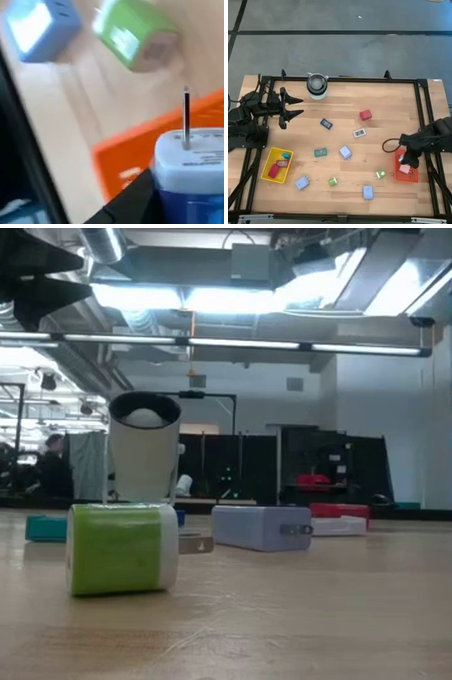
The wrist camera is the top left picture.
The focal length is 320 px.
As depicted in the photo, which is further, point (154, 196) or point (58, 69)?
point (58, 69)

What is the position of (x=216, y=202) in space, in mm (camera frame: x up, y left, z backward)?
(-22, -25, -75)

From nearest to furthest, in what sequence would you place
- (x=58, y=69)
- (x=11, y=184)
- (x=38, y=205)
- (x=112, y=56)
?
(x=112, y=56), (x=58, y=69), (x=38, y=205), (x=11, y=184)

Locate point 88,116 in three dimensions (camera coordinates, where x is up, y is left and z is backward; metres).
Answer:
(-0.003, 0.017, -0.270)

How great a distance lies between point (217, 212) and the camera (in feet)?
0.247

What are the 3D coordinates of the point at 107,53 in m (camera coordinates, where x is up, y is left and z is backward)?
(0.043, 0.002, -0.246)

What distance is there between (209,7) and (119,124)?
0.108 meters

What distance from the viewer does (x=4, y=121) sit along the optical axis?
0.370 meters

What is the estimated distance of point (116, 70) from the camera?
0.242 meters

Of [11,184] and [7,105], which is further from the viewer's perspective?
[11,184]

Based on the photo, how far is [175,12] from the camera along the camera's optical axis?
19.9 centimetres

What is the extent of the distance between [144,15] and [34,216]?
0.259 metres

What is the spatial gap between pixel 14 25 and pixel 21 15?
1.2 cm

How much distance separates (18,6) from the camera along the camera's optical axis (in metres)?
0.269

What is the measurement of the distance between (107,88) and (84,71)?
2.8 cm

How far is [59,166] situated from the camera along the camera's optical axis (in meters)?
0.311

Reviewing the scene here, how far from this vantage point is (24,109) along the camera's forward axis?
34.5 cm

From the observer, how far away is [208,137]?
93 millimetres

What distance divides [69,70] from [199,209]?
220mm

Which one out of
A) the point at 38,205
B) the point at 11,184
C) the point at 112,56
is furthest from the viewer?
the point at 11,184

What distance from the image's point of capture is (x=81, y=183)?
29.0 centimetres

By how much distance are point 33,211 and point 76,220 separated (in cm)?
7.2

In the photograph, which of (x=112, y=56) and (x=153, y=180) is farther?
(x=112, y=56)
